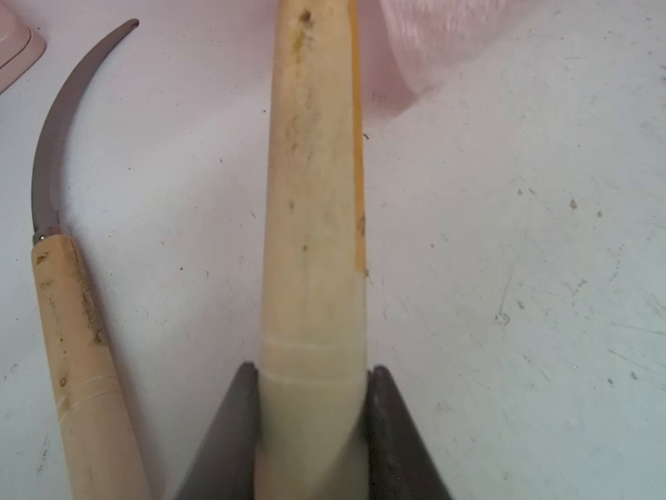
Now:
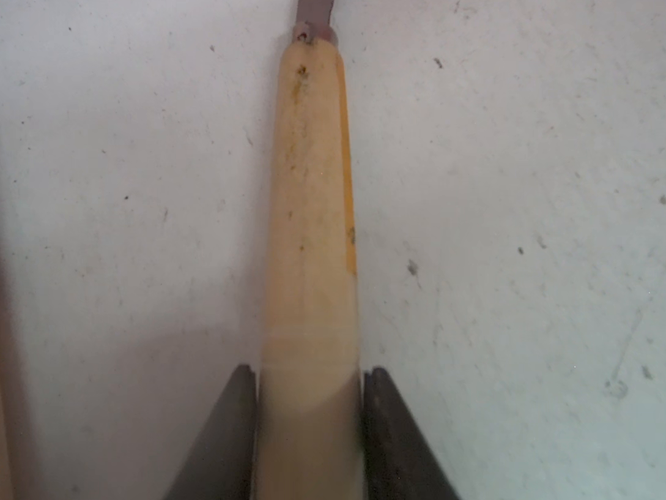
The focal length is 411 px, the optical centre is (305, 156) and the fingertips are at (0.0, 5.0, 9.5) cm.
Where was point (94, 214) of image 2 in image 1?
[162, 284]
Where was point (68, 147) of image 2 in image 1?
[140, 245]
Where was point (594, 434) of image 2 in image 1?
[491, 351]
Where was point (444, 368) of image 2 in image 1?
[393, 330]
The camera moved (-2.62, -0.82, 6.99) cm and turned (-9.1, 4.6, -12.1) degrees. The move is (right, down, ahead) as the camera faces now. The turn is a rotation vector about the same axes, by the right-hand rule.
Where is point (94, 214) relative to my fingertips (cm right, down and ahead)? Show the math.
Match in image 1: (162, 284)
Lens distortion: small, but non-square pixels can throw off triangulation
Depth by eye ≈ 13.0 cm
Right of the camera = (x − centre x) × depth ÷ focal length = (94 − 305) × 13.0 ÷ 411 = -6.7 cm
Down from the camera = (y − centre y) × depth ÷ focal length = (214 − 156) × 13.0 ÷ 411 = 1.8 cm
Offset = (right, down, depth) − fingertips = (-6.7, 1.8, 13.0) − (0.0, 5.0, 9.5) = (-6.7, -3.2, 3.5) cm
Is that point where the fingertips would close? no
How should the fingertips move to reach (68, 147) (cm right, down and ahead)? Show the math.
Match in image 1: (140, 245)
Lens distortion: small
Corrected for the turn = (140, 245) rotated by (9.1, -4.6, 12.1) degrees = (95, 140)
Parallax in x = 95 − 68 = 27 px
Pixels from centre = 95 − 305 = -210 px
Depth = (focal length × move right − pixels from centre × move ahead) ÷ parallax = (411 × (-2.62) − (-210) × 6.99) ÷ 27 = (-1076.82 − (-1467.9)) ÷ 27 = 391.08 ÷ 27 = 14.5 cm
Right of the camera = (x − centre x) × depth ÷ focal length = (68 − 305) × 14.5 ÷ 411 = -8.4 cm
Down from the camera = (y − centre y) × depth ÷ focal length = (147 − 156) × 14.5 ÷ 411 = -0.3 cm
Offset = (right, down, depth) − fingertips = (-8.4, -0.3, 14.5) − (0.0, 5.0, 9.5) = (-8.4, -5.3, 5.0) cm
Is that point where the fingertips would close? no
